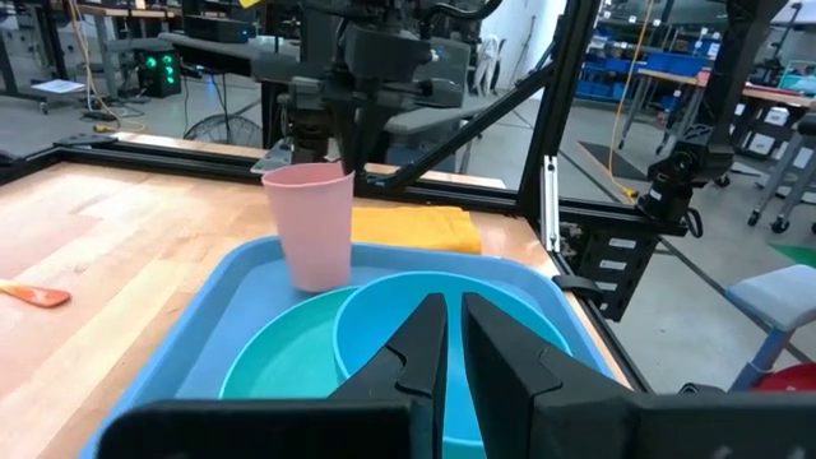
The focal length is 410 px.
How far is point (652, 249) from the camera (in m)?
0.69
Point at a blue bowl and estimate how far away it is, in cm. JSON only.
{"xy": [380, 305], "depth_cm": 30.0}
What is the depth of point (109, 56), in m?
3.70
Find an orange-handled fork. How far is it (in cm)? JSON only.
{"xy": [43, 297], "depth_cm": 35.3}
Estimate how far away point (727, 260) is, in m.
2.60
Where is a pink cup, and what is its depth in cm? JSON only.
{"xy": [310, 190], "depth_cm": 34.7}
